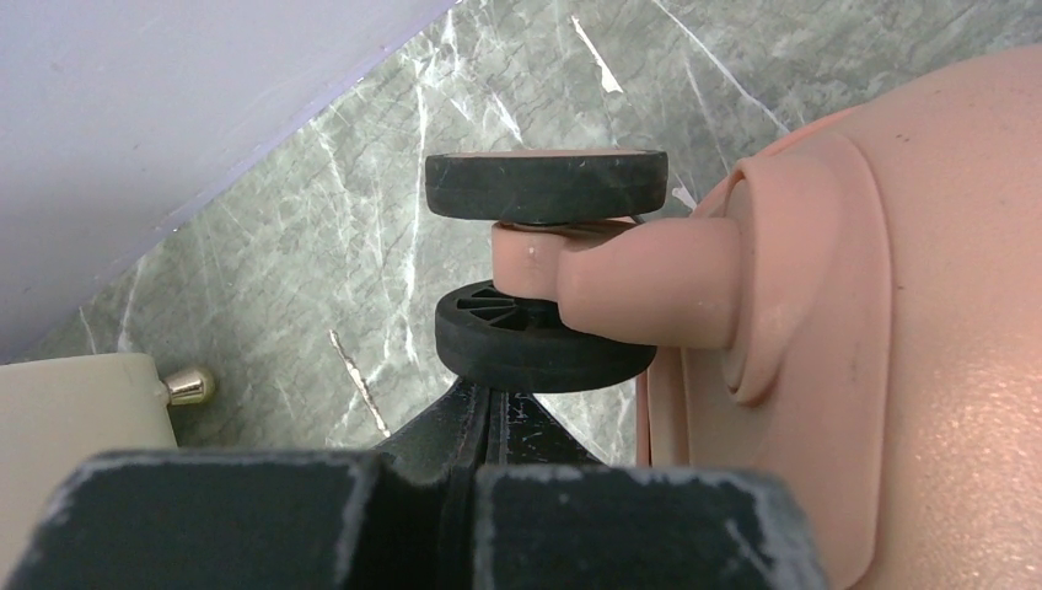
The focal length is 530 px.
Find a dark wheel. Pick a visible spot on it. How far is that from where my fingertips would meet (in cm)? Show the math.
Where the fingertips would meet: pixel (497, 360), depth ≈ 14.9 cm
Dark wheel: pixel (508, 347), depth ≈ 10.4 cm
Forward = object depth - fingertip depth = 10.4 - 14.9 = -4.5 cm
Right of the fingertips ≈ 0.4 cm
Down from the fingertips ≈ -0.8 cm
Distance = sqrt(forward^2 + right^2 + down^2) = sqrt((-4.5)^2 + 0.4^2 + (-0.8)^2) = 4.6 cm
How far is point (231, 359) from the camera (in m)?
0.350
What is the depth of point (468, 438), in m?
0.085
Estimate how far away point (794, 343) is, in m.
0.076
